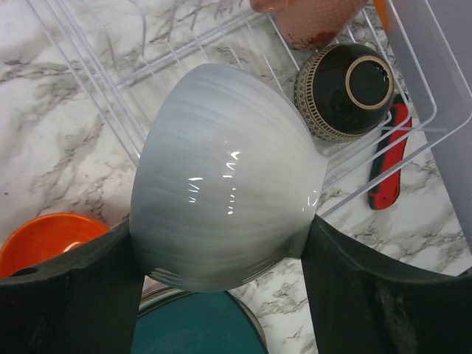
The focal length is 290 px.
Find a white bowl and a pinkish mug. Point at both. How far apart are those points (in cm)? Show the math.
White bowl: at (231, 169), depth ≈ 10.1 cm
Pinkish mug: at (308, 23), depth ≈ 28.9 cm
Offset in the image plane ≈ 16.9 cm
Depth offset = 28.9 − 10.1 = 18.8 cm
Total distance = √(offset in the image plane² + depth offset²) = √(16.9² + 18.8²) = 25.3 cm
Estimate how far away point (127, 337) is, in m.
0.108
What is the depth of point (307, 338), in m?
0.386
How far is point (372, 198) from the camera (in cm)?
37.8
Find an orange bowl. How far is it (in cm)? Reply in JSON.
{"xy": [49, 235], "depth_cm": 28.7}
